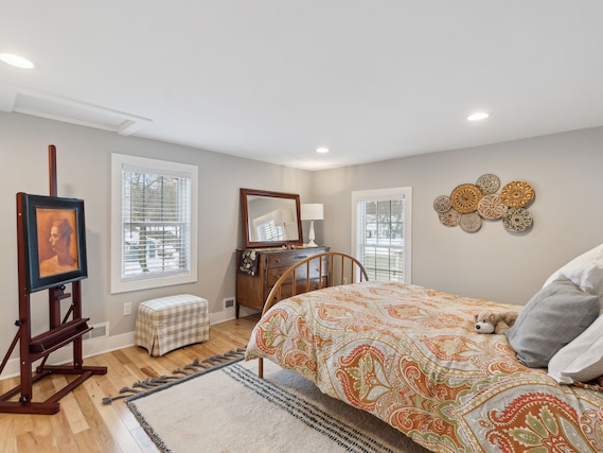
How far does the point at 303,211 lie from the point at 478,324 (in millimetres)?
3267

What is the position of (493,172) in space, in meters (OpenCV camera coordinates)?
(2.18, -0.62, 3.53)

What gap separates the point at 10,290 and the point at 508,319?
12.6 ft

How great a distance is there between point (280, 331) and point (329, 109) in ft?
5.97

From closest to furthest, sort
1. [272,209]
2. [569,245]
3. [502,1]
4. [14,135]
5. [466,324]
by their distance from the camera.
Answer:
[502,1], [466,324], [14,135], [569,245], [272,209]

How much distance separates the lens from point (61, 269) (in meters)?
2.36

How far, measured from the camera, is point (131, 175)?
326cm

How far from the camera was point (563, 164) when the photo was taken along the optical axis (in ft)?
10.3

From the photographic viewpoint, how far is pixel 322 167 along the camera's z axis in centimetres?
501

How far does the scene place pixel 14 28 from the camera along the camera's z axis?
57.7 inches

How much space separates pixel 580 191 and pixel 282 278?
302cm

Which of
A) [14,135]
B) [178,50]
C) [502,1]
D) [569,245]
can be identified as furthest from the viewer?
[569,245]

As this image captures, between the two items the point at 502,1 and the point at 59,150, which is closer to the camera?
the point at 502,1

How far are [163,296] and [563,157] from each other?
14.8 ft

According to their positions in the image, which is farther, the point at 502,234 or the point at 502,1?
the point at 502,234

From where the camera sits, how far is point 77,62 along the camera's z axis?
5.85 ft

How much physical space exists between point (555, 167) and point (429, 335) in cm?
262

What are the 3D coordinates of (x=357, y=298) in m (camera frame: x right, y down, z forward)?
(0.46, 0.60, 2.54)

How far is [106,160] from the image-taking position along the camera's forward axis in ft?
10.0

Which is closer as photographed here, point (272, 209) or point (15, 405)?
point (15, 405)

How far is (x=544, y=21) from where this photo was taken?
1.45 meters

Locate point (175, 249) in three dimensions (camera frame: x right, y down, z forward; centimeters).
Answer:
(-154, 28, 363)

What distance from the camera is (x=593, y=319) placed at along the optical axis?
4.47 feet
